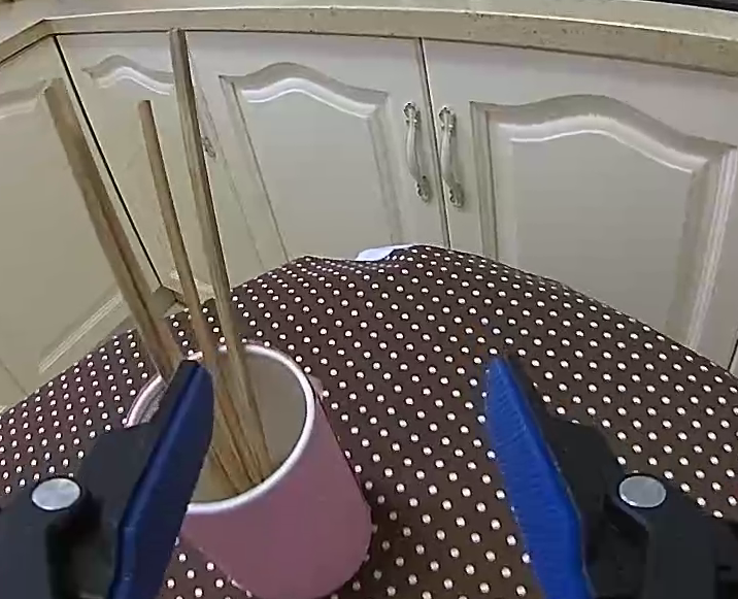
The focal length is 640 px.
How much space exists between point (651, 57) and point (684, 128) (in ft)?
0.276

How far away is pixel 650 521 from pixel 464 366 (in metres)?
0.308

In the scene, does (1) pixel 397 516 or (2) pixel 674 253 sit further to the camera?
(2) pixel 674 253

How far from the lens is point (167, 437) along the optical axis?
97 mm

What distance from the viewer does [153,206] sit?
1289 millimetres

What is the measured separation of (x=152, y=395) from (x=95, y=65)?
1.013 m

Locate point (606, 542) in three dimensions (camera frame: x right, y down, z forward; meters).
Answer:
(0.032, 0.033, 0.077)

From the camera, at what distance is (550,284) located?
1.416 feet

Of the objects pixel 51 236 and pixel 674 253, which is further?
pixel 51 236

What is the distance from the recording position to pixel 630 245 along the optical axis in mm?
701

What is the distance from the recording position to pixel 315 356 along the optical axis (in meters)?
0.413

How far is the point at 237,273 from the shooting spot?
127.7 cm

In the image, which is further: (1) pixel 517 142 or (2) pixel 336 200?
(2) pixel 336 200

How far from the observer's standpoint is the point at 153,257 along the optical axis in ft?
4.793

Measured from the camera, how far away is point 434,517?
0.314 meters

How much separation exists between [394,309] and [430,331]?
32mm

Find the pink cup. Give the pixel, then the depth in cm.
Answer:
(290, 513), 23.5 cm

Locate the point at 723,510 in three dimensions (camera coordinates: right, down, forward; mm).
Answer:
(178, 113, 275)
